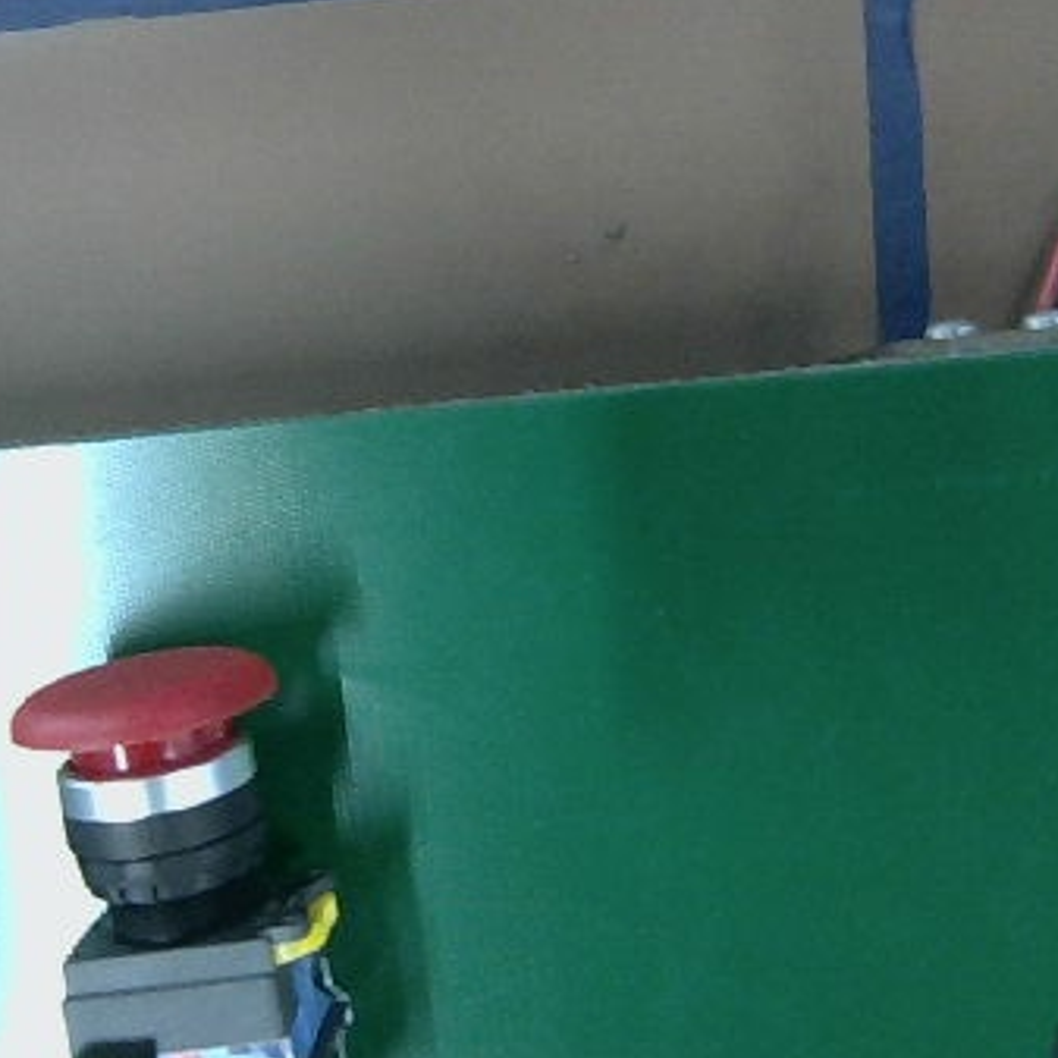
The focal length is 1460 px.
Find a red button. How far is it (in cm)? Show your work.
Position in the image: (139, 714)
Endpoints: (13, 738), (273, 691)
Size in pixels = sqrt((273 - 13)**2 + (738 - 691)**2) = 264 px
Real size ~ 3.9 cm
Distance = focal length * real size / size in pixels = 1460 * 3.9 / 264 = 21.6 cm
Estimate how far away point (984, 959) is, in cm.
22.7
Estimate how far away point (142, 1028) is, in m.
0.215
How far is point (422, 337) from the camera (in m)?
0.297
